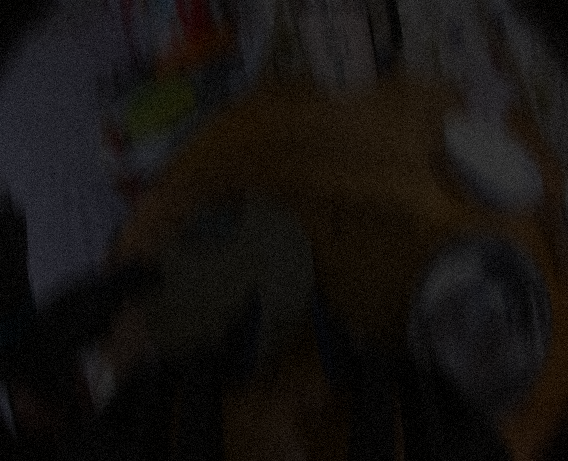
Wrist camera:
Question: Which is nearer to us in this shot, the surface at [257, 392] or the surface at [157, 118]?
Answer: The surface at [257, 392] is closest.

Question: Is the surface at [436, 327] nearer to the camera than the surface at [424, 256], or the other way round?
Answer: Closer: the surface at [436, 327]

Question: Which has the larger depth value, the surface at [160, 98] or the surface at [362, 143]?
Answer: It would be the surface at [160, 98].

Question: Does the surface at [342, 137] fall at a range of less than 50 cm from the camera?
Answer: yes

